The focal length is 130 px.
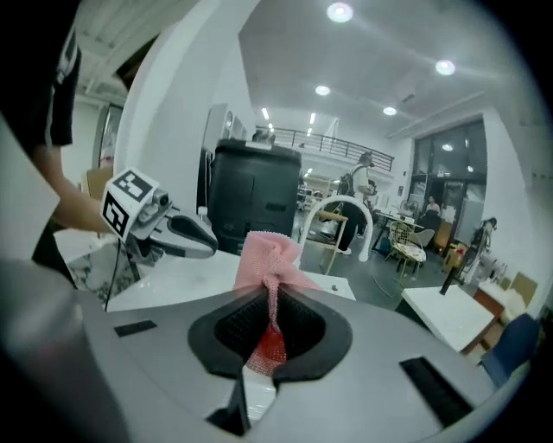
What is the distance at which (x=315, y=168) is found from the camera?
5.036 m

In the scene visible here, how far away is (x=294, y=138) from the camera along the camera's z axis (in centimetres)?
479.3

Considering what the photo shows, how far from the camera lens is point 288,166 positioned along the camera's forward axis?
27.77 inches

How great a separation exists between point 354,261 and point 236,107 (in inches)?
125.75

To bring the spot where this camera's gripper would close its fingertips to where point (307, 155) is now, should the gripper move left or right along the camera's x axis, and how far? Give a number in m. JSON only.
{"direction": "right", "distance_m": 1.302}

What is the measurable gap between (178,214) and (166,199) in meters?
0.033

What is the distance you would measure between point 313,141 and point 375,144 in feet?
9.182

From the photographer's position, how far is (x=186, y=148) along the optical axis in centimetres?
42.6

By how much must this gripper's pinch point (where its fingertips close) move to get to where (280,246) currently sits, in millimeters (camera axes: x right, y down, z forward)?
(11, -30, 2)

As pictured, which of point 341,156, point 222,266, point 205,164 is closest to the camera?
point 222,266

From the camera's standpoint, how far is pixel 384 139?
13.828ft

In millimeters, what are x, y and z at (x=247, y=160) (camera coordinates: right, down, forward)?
(-155, -322, 675)

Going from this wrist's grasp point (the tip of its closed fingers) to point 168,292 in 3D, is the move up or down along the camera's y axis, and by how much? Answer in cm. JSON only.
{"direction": "down", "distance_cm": 18.2}

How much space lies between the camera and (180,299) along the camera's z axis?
0.305 metres

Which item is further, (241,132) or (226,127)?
(241,132)

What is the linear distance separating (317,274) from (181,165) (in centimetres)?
72.1

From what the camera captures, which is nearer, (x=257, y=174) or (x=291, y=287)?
(x=291, y=287)

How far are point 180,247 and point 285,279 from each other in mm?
155

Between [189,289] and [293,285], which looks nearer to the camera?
[293,285]

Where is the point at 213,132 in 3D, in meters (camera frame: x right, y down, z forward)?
(-0.845, -1.178, 1.497)

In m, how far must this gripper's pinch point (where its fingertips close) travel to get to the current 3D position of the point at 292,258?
0.029

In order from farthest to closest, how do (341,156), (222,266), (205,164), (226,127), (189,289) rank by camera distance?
(341,156), (226,127), (205,164), (222,266), (189,289)

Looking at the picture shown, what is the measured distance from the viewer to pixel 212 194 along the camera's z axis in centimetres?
71.6

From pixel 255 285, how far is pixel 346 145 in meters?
6.265

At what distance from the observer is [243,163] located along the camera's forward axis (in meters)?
0.678

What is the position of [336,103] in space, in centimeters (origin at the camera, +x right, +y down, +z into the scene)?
(219.7, -417.1, 353.1)

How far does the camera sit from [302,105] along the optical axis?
12.894 ft
